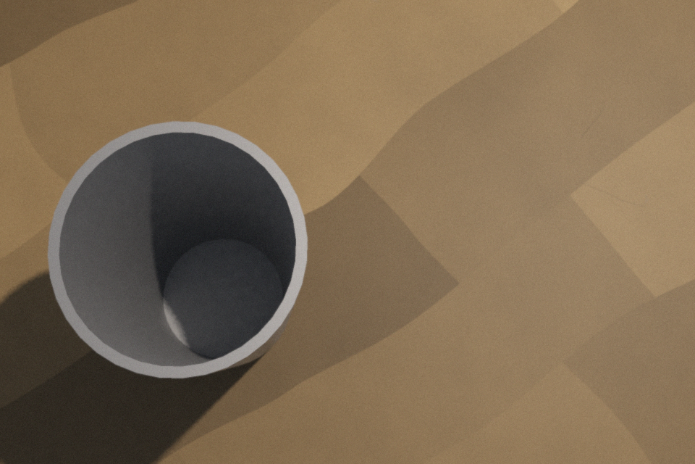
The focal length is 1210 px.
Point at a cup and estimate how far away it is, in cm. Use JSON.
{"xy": [178, 250], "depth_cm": 42.1}
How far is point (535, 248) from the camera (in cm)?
43.1
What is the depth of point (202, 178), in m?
0.364
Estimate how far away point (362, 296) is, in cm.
42.9
